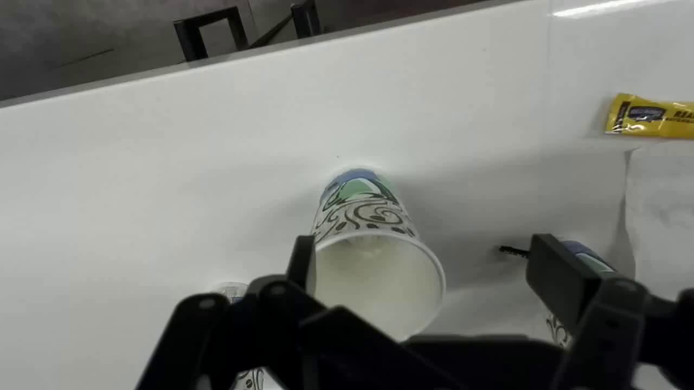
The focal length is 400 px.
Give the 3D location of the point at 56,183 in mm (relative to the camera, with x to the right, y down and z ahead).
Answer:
(-225, -11, 306)

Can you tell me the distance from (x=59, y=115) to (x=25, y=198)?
8.3cm

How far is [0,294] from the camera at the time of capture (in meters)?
0.36

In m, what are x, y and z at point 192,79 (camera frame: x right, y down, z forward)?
(-0.107, -0.080, 0.272)

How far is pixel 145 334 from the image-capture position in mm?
387

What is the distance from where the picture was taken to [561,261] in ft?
0.44

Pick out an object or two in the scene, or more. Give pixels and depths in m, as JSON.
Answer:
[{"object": "white scroll-patterned paper cup", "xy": [373, 249], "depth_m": 0.307}]

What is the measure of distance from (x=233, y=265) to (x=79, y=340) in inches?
7.30

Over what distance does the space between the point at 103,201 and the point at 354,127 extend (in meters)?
0.21

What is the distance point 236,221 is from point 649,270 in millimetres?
369

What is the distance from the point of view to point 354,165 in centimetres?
30.6

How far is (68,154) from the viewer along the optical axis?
295 millimetres

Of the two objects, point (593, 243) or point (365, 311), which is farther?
point (593, 243)

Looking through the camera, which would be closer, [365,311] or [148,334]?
[365,311]

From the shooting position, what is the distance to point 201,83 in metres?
0.27

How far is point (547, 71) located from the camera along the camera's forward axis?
27.4cm

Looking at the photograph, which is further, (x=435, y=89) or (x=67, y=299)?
(x=67, y=299)

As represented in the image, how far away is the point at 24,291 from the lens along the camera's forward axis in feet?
1.17
